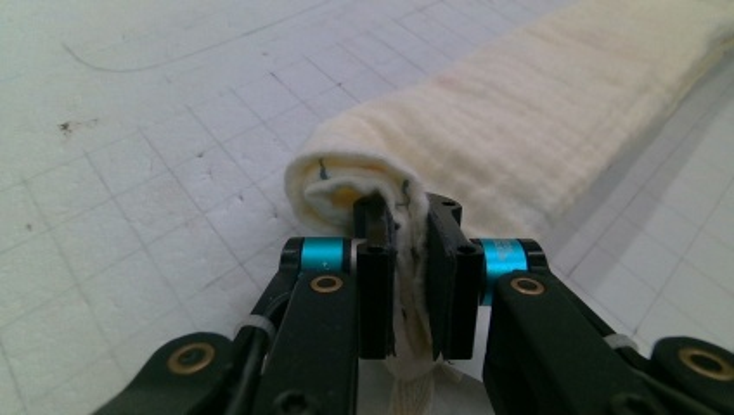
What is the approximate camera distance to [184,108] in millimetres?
153

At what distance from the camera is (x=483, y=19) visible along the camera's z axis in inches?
8.32

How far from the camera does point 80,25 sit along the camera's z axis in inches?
6.96

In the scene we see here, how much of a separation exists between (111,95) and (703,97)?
27.8 cm

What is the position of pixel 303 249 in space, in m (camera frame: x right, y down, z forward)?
(-0.014, 0.009, 0.082)

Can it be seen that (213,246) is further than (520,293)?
Yes

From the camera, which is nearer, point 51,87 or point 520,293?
point 520,293

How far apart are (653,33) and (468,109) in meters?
0.124

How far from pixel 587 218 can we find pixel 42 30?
0.819 ft

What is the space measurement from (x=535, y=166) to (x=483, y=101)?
0.031 metres

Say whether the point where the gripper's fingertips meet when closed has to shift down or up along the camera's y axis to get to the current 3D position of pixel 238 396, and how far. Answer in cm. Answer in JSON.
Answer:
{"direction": "down", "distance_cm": 1.9}

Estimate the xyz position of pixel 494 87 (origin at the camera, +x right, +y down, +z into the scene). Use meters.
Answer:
(0.045, -0.043, 0.133)

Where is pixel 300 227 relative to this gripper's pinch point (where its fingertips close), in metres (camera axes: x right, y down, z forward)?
(-0.030, -0.001, 0.004)

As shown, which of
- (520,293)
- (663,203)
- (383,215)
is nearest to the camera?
(520,293)

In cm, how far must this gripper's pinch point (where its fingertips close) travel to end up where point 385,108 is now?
3.9

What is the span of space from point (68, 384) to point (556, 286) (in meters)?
0.118

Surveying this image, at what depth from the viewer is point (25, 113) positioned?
0.144 meters

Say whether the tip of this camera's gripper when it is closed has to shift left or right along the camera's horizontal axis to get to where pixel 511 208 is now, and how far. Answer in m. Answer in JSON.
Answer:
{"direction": "right", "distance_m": 0.030}

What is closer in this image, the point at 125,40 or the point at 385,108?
the point at 385,108

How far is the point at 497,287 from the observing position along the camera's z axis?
70 mm

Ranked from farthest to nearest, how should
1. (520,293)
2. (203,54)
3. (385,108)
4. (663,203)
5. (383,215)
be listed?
(203,54) → (663,203) → (385,108) → (383,215) → (520,293)

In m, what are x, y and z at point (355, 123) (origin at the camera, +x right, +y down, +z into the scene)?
(-0.003, -0.024, 0.108)

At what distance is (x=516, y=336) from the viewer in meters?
0.061

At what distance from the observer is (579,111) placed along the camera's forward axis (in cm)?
12.7

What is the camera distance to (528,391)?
0.201 ft

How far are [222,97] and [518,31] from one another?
0.134 meters

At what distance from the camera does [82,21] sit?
0.179 meters
